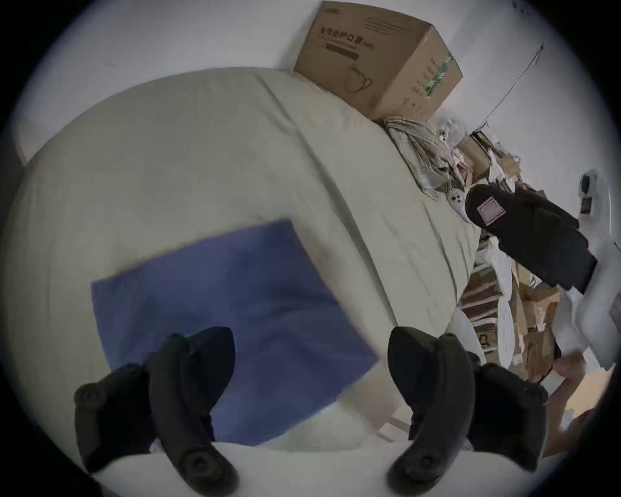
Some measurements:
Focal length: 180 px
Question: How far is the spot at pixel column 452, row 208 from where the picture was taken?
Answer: 46.2 centimetres

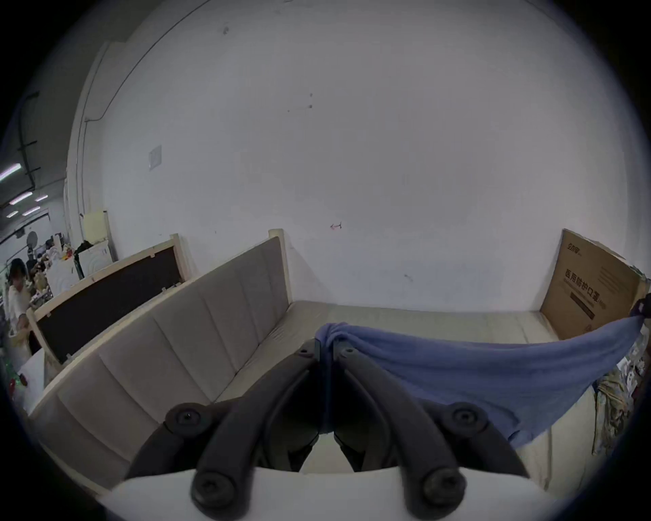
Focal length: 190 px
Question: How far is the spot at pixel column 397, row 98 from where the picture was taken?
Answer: 54.7 centimetres

